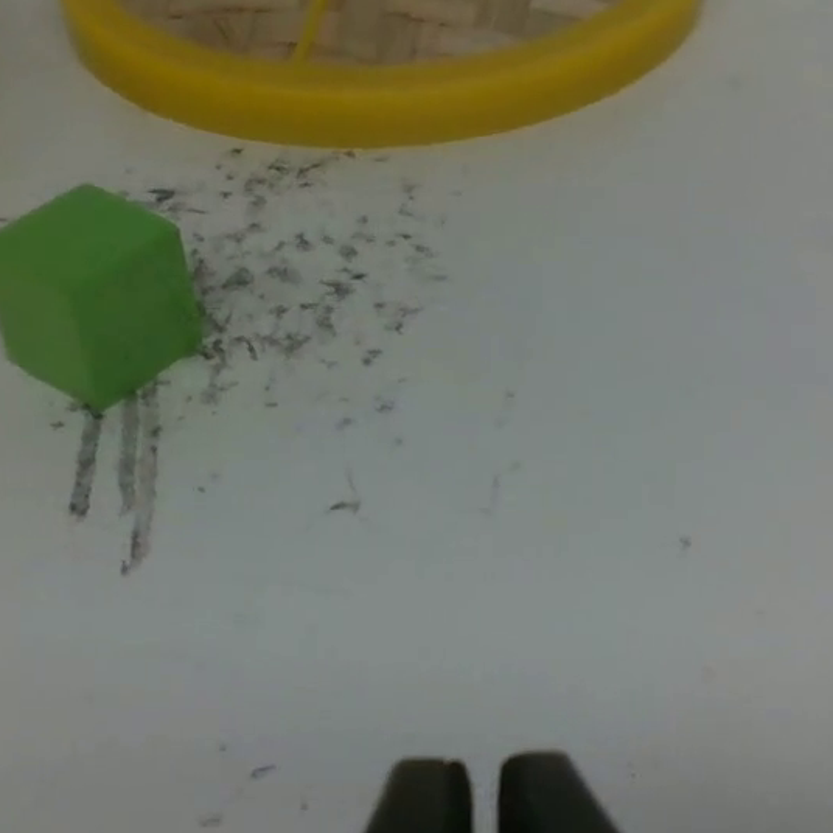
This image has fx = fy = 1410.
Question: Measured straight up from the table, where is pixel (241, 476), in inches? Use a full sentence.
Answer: Measured up from the table, pixel (241, 476) is at 0.0 inches.

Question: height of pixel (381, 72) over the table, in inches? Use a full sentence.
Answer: Pixel (381, 72) is 0.7 inches above the table.

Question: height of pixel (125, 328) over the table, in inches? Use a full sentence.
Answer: Measured up from the table, pixel (125, 328) is at 0.7 inches.

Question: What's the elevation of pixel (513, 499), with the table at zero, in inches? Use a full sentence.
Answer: Measured up from the table, pixel (513, 499) is at 0.0 inches.

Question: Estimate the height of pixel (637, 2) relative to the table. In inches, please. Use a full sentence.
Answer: Pixel (637, 2) is 0.8 inches above the table.

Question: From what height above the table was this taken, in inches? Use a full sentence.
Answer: The camera is 8.4 inches above the table.

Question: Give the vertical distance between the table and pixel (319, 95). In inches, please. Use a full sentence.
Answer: Pixel (319, 95) is 0.6 inches above the table.

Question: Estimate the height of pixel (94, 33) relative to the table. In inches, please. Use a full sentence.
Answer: Measured up from the table, pixel (94, 33) is at 0.7 inches.

